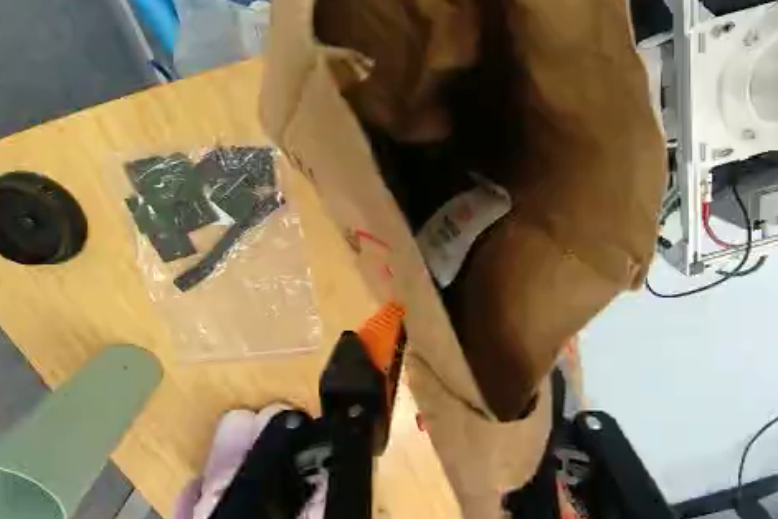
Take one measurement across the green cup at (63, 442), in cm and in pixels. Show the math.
Physical span ≈ 7.9 cm
Edge pixels: (35, 408), (94, 479)
Span in the image = √((94 - 35)² + (479 - 408)²) = 92 px
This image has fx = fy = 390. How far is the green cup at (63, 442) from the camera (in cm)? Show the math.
Depth = focal length × physical span / span in the image = 390 × 7.9 / 92 = 33.5 cm
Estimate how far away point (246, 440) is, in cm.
45.2
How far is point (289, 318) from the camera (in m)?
0.443
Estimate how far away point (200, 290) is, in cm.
42.0
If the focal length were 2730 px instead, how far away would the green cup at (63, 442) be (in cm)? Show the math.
Depth = focal length × physical span / span in the image = 2730 × 7.9 / 92 = 234.4 cm
